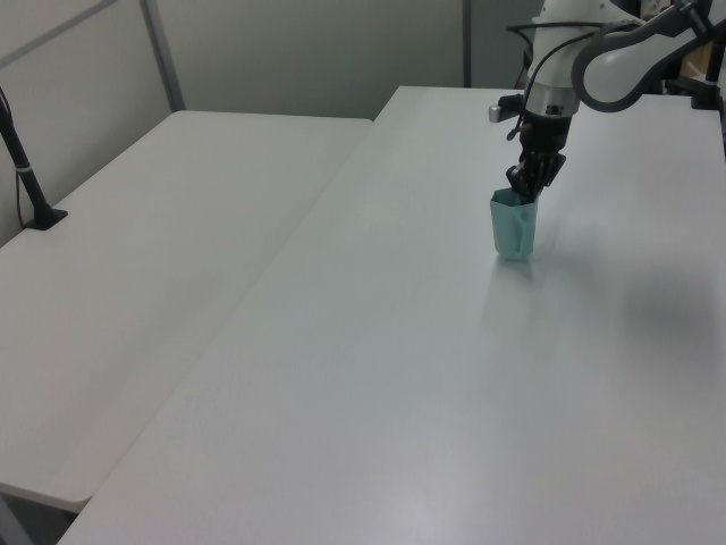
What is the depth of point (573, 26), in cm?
98.1
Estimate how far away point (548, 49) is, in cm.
101.0
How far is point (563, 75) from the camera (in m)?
1.024
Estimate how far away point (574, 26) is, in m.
0.981
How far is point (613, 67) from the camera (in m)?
0.902
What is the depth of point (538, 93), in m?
1.051
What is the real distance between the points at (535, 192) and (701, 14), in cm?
39.7
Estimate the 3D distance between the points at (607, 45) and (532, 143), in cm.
22.2
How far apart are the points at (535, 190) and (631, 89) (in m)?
0.281
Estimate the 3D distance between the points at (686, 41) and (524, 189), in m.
0.344
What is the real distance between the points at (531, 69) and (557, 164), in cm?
18.6
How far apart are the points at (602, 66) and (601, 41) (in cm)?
3.5
